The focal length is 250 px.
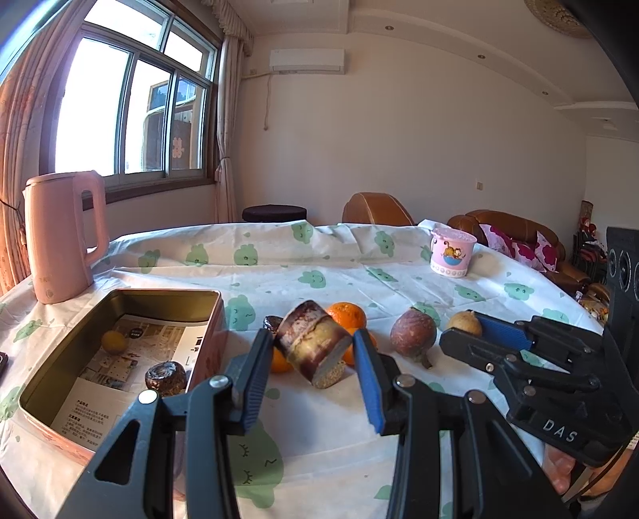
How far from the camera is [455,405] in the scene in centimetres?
6.5

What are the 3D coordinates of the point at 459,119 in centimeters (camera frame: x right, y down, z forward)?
(166.0, -173.7, 199.0)

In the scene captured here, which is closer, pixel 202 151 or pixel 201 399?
pixel 201 399

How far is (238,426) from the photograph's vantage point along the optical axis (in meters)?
0.064

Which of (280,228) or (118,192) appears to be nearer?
(280,228)

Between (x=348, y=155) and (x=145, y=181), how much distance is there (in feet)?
6.265

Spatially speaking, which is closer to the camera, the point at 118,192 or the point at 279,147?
the point at 118,192

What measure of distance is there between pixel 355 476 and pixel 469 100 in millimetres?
3318

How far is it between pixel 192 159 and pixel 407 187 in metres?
2.212

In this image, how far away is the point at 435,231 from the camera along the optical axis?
45.6cm

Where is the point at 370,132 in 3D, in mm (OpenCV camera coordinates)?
(596, -1463, 2185)

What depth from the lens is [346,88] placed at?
2.011 m

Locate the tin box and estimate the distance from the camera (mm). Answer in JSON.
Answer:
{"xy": [120, 339], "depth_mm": 185}

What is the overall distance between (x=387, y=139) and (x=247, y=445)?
2693mm

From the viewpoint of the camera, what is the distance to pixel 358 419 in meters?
0.158

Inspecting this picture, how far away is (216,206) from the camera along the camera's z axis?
7.328 feet

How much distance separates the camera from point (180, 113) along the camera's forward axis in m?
1.533

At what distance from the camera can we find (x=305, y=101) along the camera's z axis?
82.80 inches
